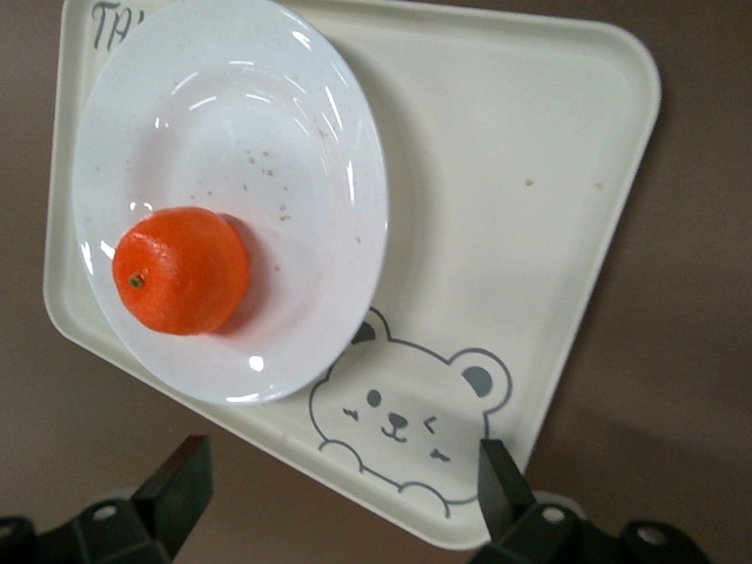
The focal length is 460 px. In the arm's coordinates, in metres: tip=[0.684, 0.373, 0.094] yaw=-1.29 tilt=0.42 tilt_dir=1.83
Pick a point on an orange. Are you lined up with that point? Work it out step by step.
Orange: at (181, 269)
Where the gripper would land: (427, 375)
Offset right in the picture ≈ -0.116 m
Offset up in the picture ≈ 0.059 m
Picture right, in the arm's axes = (cos(yaw), sin(yaw)) = (cos(-1.29), sin(-1.29)) = (0.277, -0.961)
Picture up, in the arm's axes = (-sin(yaw), cos(yaw)) = (0.961, 0.277)
Move = offset right · picture right + offset up · picture up = -0.116 · (0.277, -0.961) + 0.059 · (0.961, 0.277) = (0.025, 0.128) m
Goal = tip + move = (0.684, 0.373) + (0.025, 0.128) = (0.709, 0.501) m
Distance to move = √(0.025² + 0.128²) = 0.130 m
Lined up (within 0.02 m)? 0.130 ≥ 0.02, so no
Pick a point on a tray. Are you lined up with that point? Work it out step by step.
Tray: at (515, 118)
Where the gripper would land: (427, 375)
Offset right in the picture ≈ 0.044 m
Offset up in the picture ≈ 0.132 m
Picture right, in the arm's axes = (cos(yaw), sin(yaw)) = (cos(-1.29), sin(-1.29)) = (0.277, -0.961)
Picture up, in the arm's axes = (-sin(yaw), cos(yaw)) = (0.961, 0.277)
Move = offset right · picture right + offset up · picture up = 0.044 · (0.277, -0.961) + 0.132 · (0.961, 0.277) = (0.139, -0.006) m
Goal = tip + move = (0.684, 0.373) + (0.139, -0.006) = (0.823, 0.367) m
Distance to move = √(0.139² + (-0.006)²) = 0.139 m
Lined up (within 0.02 m)? 0.139 ≥ 0.02, so no
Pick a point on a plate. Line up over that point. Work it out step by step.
Plate: at (226, 108)
Where the gripper would land: (427, 375)
Offset right in the picture ≈ -0.126 m
Offset up in the picture ≈ 0.155 m
Picture right, in the arm's axes = (cos(yaw), sin(yaw)) = (cos(-1.29), sin(-1.29)) = (0.277, -0.961)
Picture up, in the arm's axes = (-sin(yaw), cos(yaw)) = (0.961, 0.277)
Move = offset right · picture right + offset up · picture up = -0.126 · (0.277, -0.961) + 0.155 · (0.961, 0.277) = (0.114, 0.164) m
Goal = tip + move = (0.684, 0.373) + (0.114, 0.164) = (0.798, 0.537) m
Distance to move = √(0.114² + 0.164²) = 0.200 m
Lined up before moving (within 0.02 m)? 0.200 ≥ 0.02, so no
